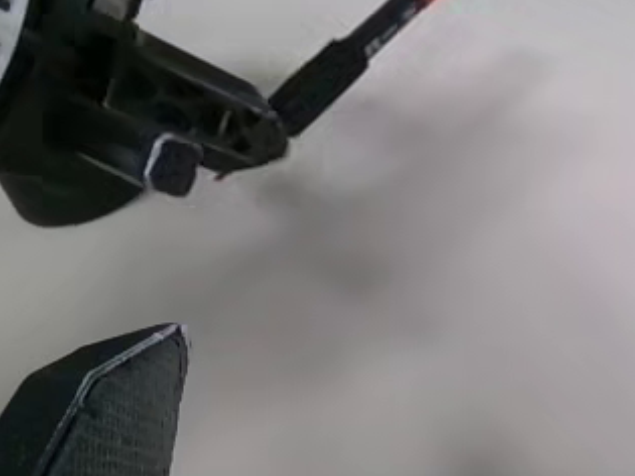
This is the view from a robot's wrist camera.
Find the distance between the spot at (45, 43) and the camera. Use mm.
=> About 182 mm
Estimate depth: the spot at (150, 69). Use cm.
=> About 19.6 cm
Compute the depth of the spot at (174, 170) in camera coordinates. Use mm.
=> About 196 mm
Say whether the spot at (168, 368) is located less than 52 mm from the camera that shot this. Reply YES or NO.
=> NO
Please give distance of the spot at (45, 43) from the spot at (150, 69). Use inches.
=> About 1.0 in
